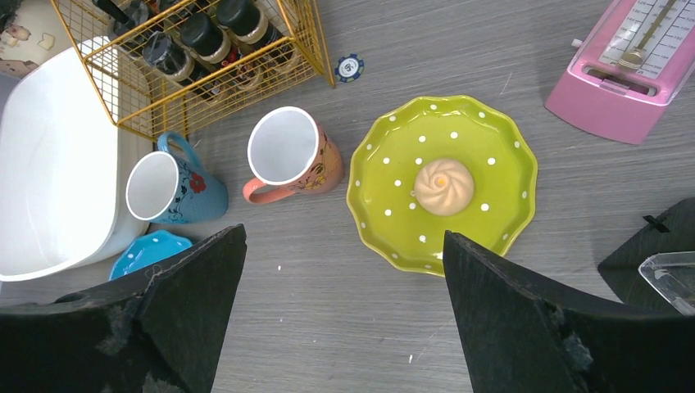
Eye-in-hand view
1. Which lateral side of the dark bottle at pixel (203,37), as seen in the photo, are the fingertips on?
right
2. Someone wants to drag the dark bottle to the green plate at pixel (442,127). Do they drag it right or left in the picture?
right
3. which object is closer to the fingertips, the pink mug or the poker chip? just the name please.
pink mug
